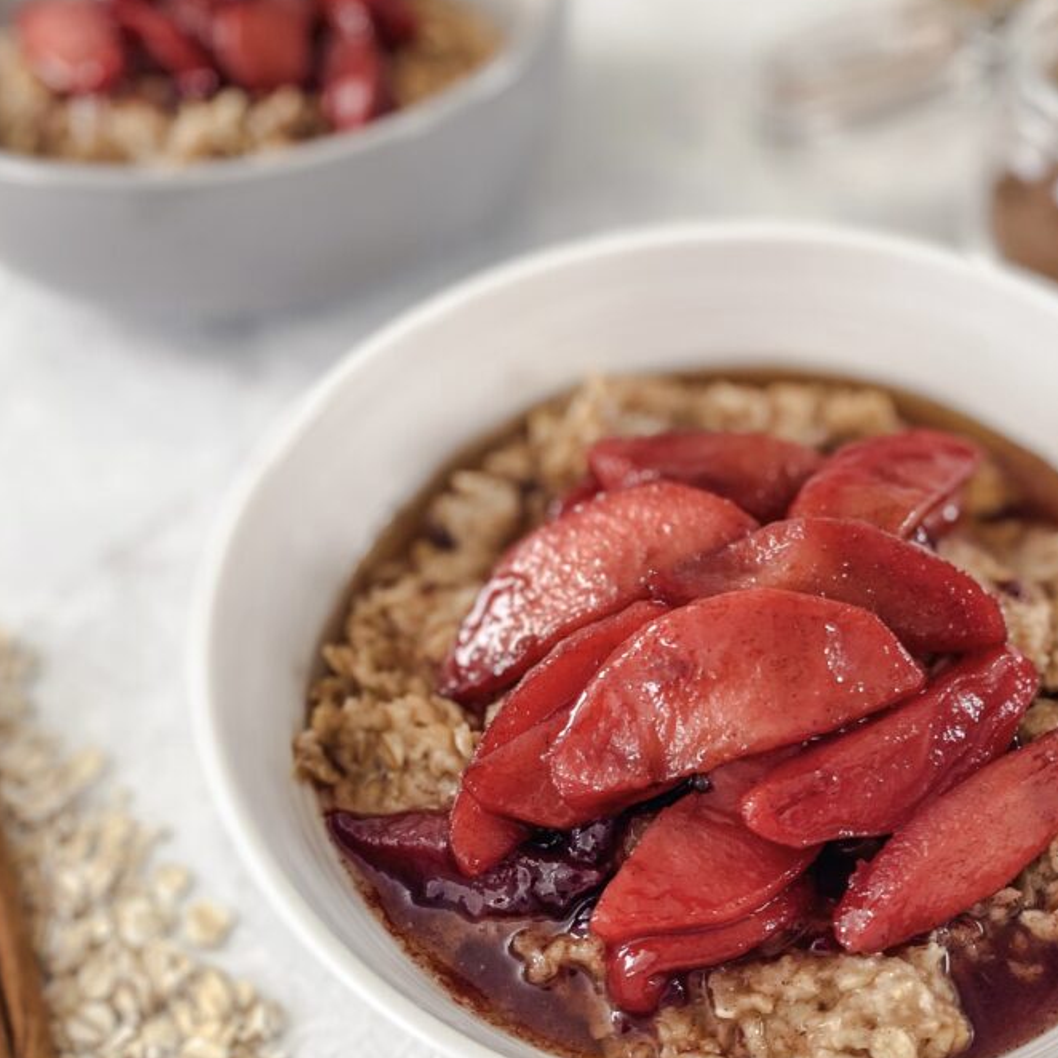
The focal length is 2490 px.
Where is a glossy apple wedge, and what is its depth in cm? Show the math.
Location: (724, 691)
Opposite edges: (550, 753), (890, 635)
Size in the image = sqrt((890 - 550)**2 + (753 - 635)**2) = 360 px
Actual size ~ 5.6 cm
Depth = focal length * actual size / size in the image = 2490 * 5.6 / 360 = 38.7 cm
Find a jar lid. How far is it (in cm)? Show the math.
Location: (873, 63)
Opposite edges: (761, 101), (998, 23)
Size in the image = sqrt((998 - 761)**2 + (101 - 23)**2) = 250 px
Actual size ~ 5.7 cm
Depth = focal length * actual size / size in the image = 2490 * 5.7 / 250 = 56.8 cm
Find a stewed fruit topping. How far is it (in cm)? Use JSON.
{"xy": [739, 715], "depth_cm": 38.2}
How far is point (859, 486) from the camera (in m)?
0.413
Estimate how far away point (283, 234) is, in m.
0.500
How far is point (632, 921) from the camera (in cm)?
37.9
